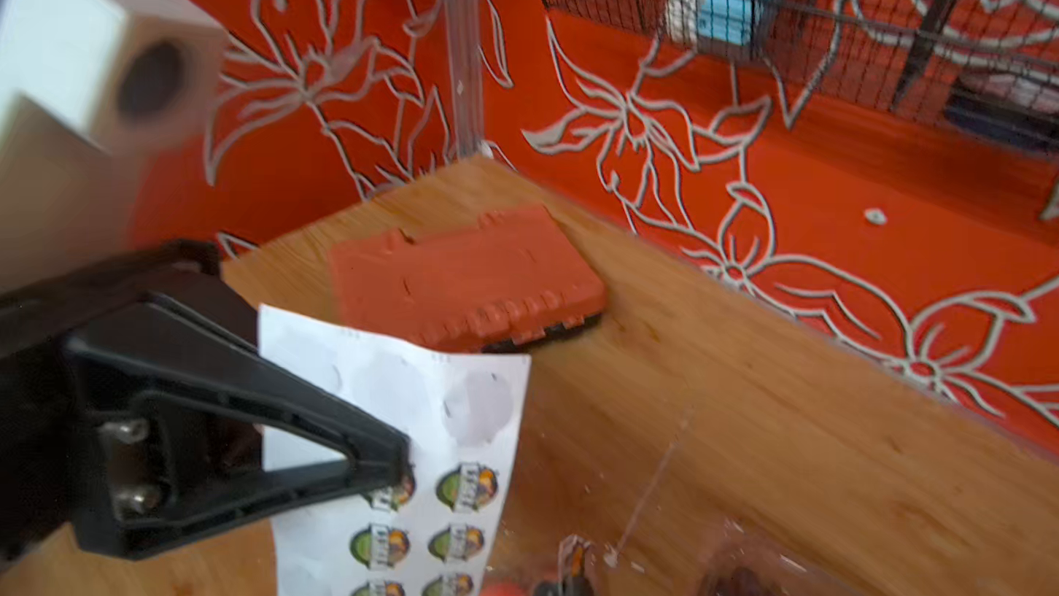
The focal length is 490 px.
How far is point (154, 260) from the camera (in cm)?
16.0
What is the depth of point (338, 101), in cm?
68.8
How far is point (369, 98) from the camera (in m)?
0.721
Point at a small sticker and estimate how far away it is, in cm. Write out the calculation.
Location: (382, 543)
Edge pixels: (350, 547), (409, 547)
Span in pixels = 409 - 350 = 59 px
Actual span ~ 1.9 cm
Depth = focal length * actual span / span in pixels = 490 * 1.9 / 59 = 15.8 cm
